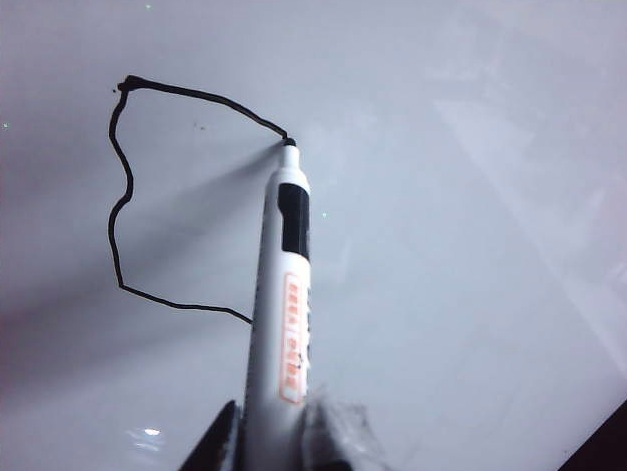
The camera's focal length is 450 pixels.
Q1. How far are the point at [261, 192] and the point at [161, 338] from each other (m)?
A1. 0.10 m

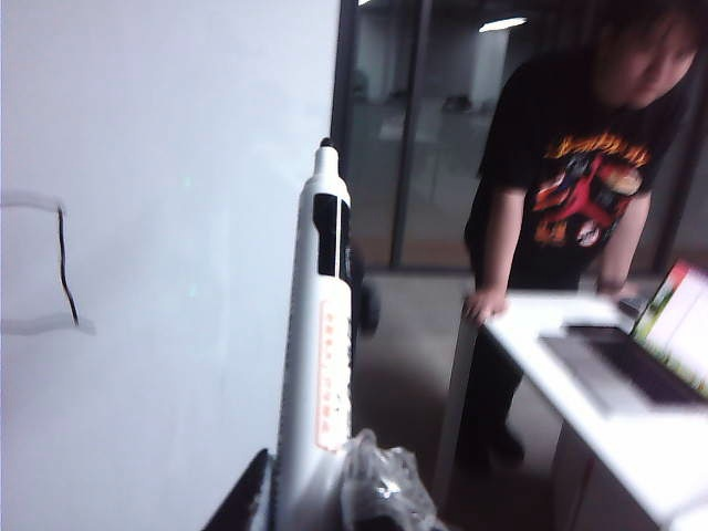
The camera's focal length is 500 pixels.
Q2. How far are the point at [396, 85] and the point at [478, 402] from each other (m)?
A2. 1.99 m

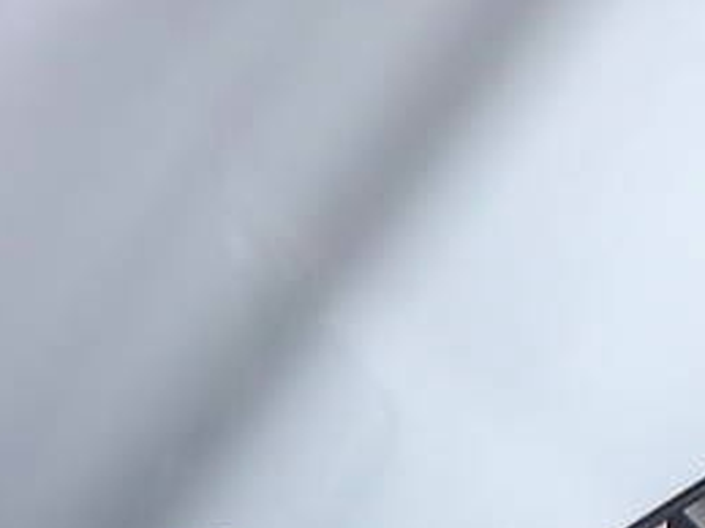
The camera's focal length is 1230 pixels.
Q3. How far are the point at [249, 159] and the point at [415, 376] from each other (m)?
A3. 0.12 m

